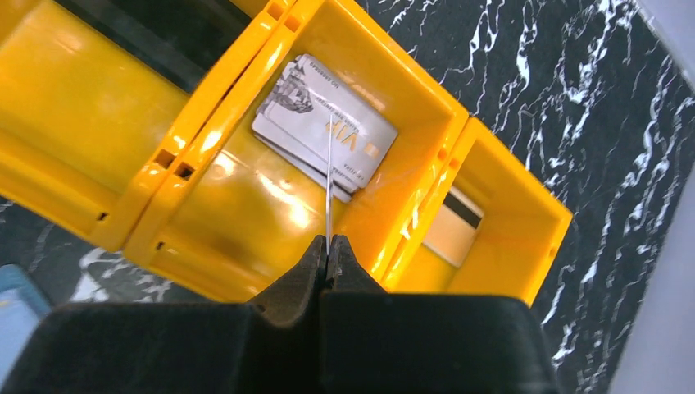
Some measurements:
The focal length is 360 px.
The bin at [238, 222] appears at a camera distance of 24 cm.
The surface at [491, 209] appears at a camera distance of 31 cm.
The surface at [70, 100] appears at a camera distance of 20 cm.
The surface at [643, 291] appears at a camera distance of 44 cm.
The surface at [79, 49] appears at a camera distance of 20 cm.
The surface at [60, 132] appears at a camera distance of 20 cm.
